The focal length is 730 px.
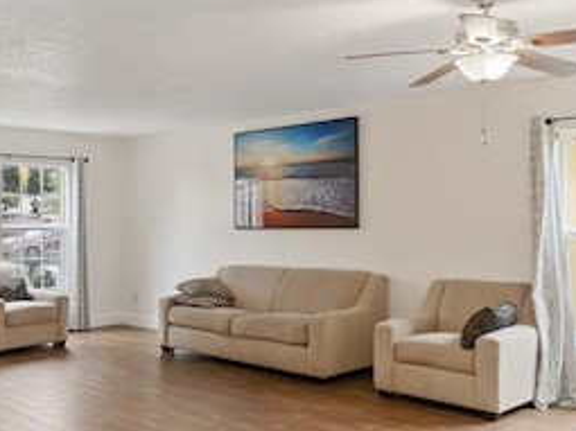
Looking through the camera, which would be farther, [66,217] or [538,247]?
[66,217]

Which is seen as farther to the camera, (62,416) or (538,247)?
(538,247)

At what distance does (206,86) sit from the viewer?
5707 millimetres

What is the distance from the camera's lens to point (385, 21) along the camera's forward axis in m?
4.03

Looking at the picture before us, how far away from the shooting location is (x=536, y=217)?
5.73 metres

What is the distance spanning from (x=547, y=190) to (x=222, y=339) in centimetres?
293

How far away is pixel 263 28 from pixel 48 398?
308 centimetres

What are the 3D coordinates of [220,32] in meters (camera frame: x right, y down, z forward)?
(-0.40, -1.02, 4.14)

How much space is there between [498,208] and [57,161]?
193 inches

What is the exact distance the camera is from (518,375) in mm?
5285

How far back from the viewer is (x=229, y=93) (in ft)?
19.8

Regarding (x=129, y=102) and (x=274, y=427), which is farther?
(x=129, y=102)

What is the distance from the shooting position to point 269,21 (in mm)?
3945

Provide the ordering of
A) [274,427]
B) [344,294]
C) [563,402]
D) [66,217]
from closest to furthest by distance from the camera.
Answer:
1. [274,427]
2. [563,402]
3. [344,294]
4. [66,217]

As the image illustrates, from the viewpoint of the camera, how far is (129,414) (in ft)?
15.8

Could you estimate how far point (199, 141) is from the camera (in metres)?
8.27

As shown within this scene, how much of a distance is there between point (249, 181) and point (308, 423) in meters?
3.43

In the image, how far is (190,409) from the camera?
5003 millimetres

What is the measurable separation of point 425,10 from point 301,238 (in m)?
3.77

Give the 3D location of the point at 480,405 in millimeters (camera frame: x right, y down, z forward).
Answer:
(1249, 1275, 5096)

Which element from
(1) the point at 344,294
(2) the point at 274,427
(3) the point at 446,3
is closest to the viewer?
(3) the point at 446,3

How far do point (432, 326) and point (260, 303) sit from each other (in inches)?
71.4

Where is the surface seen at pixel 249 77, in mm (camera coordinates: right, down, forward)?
(-305, -1006, 5431)
